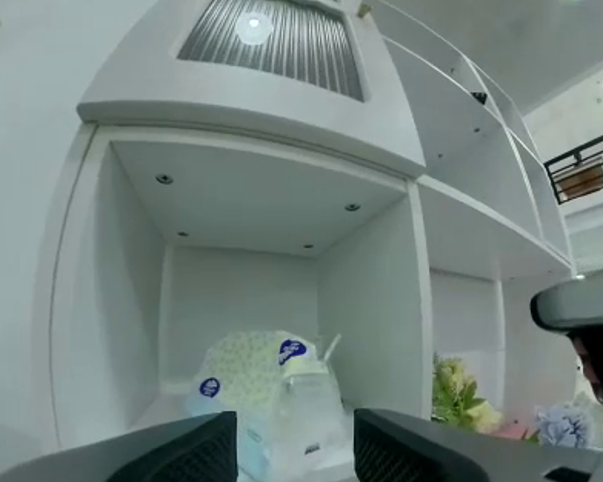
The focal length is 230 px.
Can you see whether point (445, 250) or point (371, 190) is farther from the camera?
Answer:
point (445, 250)
Give the 3D distance separating point (414, 439) and point (139, 370).
Answer:
approx. 26.9 centimetres
How far off is point (445, 250) from point (126, 342)?
Answer:
approx. 50.5 centimetres
please estimate depth for point (177, 302)
Answer:
approx. 31.2 centimetres
